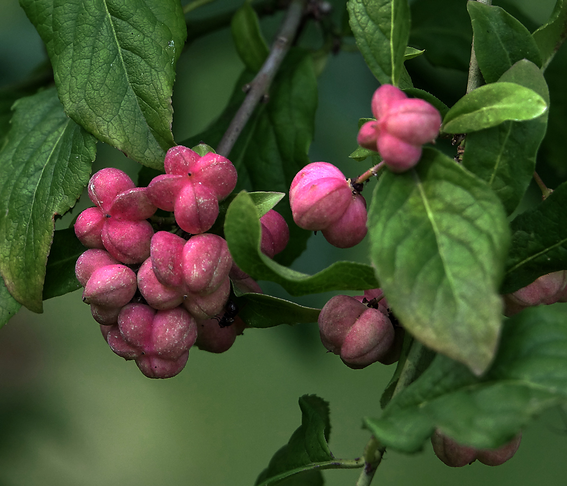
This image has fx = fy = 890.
need width of the cluster of pink fruit seen at [165, 263]
No need to be exact.
Answer:
The span of the cluster of pink fruit seen at [165, 263] from edge to edge is 33 mm.
Could you tell me the width of the green leaf seen at [441, 257]? No need to be exact.
Answer:
A gripper closing on the green leaf seen at [441, 257] needs an opening of about 19 mm.
If I'm looking through this camera, how far away is the green leaf seen at [441, 257]? No need to be exact.
Answer:
Seen from the camera, the green leaf seen at [441, 257] lies at a depth of 124 mm.
